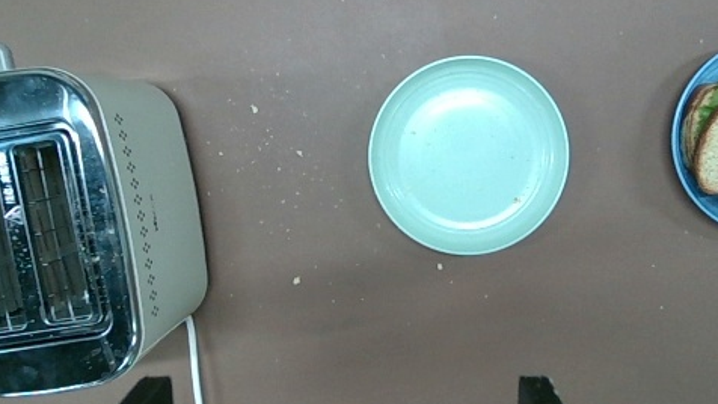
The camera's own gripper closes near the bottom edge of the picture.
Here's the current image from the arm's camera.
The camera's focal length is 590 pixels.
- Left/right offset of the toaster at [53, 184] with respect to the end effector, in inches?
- Estimate: 10.0 in left.
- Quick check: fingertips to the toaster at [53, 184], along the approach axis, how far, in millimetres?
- Roughly 302 mm ahead of the tips.
